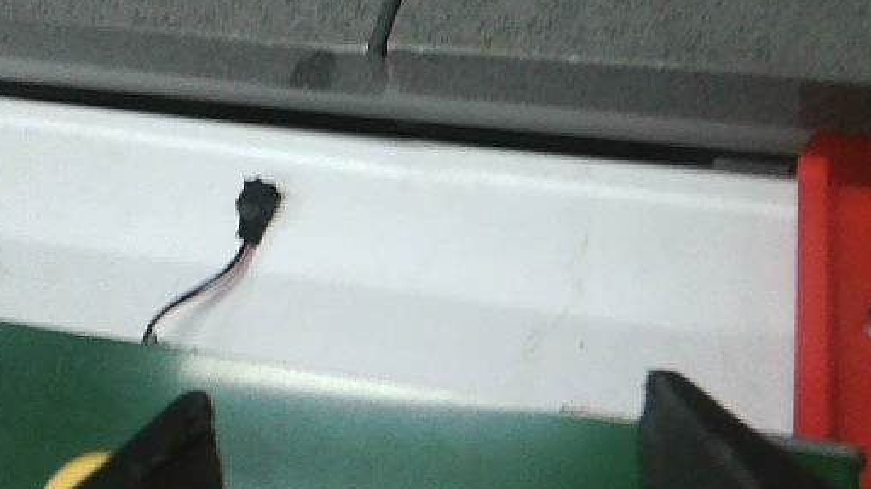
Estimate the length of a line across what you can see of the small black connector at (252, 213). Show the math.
True span ≈ 3.5 cm
Opposite edges: (242, 237), (266, 182)
Span in pixels = √((266 - 242)² + (237 - 182)²) = 60 px
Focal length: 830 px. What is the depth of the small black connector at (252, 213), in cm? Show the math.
Distance from the camera = focal length · true span / span in pixels = 830 · 3.5 / 60 = 48.4 cm
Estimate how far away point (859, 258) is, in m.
0.41
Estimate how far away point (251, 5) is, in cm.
44.6
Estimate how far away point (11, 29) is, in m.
0.48
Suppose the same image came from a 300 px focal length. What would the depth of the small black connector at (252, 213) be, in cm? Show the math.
Distance from the camera = focal length · true span / span in pixels = 300 · 3.5 / 60 = 17.5 cm
